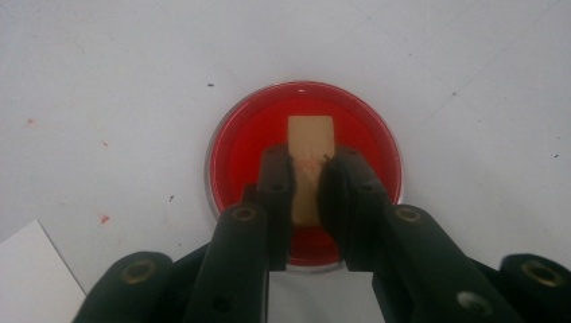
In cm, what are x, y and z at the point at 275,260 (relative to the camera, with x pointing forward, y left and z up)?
(7.9, 0.2, -2.6)

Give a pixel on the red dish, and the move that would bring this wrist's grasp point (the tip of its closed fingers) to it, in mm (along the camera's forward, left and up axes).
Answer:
(236,154), offset (6, 28, 12)

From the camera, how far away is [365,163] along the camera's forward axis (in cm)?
8.8

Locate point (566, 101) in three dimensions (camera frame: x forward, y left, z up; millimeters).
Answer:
(144, -140, 30)

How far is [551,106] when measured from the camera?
14.3 cm

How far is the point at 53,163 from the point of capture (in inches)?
5.03

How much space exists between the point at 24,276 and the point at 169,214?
5.9 centimetres

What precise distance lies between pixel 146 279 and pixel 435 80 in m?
0.151

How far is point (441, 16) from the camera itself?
158 mm

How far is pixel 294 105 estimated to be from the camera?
0.411ft

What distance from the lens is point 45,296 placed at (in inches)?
4.41

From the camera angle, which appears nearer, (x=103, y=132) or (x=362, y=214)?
(x=362, y=214)

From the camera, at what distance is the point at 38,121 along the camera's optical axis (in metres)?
0.134

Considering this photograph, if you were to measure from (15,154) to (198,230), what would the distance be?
0.296ft

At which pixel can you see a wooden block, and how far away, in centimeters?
(310,162), 9.5 centimeters

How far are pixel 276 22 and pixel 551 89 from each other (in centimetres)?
14.4

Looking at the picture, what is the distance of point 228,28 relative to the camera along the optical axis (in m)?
0.152

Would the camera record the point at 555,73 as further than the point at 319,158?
Yes

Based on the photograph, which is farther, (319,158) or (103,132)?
(103,132)
